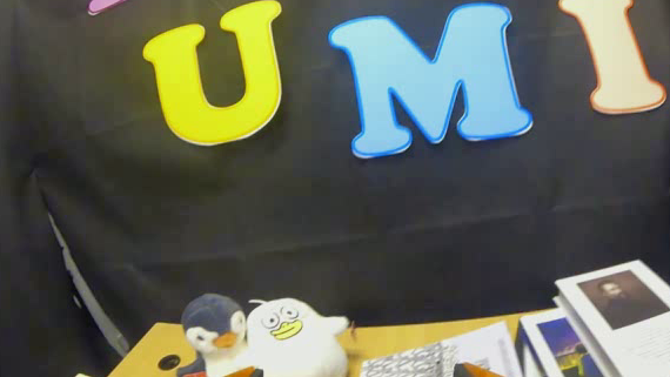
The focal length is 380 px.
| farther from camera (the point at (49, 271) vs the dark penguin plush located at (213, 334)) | the point at (49, 271) |
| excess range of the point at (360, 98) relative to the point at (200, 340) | 19 cm |
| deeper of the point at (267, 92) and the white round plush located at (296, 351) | the point at (267, 92) |
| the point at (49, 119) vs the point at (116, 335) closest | the point at (49, 119) |
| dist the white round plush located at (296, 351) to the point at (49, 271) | 90 cm |
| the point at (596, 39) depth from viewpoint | 55 cm |
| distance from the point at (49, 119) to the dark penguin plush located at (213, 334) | 86 cm |
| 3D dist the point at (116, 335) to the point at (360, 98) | 117 cm |
